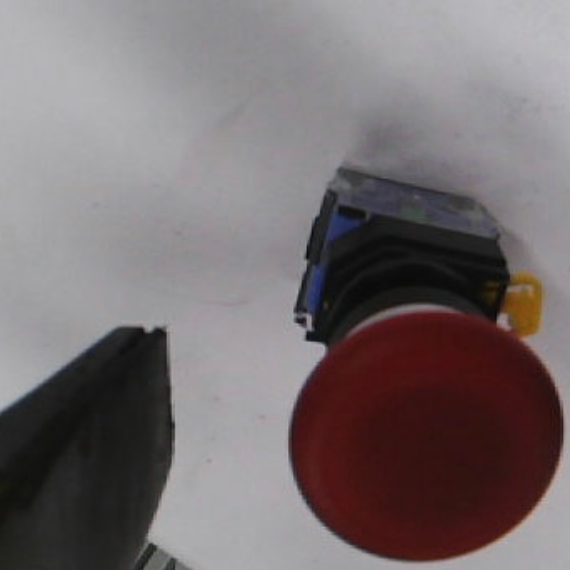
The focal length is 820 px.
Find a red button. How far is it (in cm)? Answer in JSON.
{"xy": [427, 419], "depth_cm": 11.2}
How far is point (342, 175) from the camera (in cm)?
17.6
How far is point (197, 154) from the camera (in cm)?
17.7
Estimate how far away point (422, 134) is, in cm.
17.8
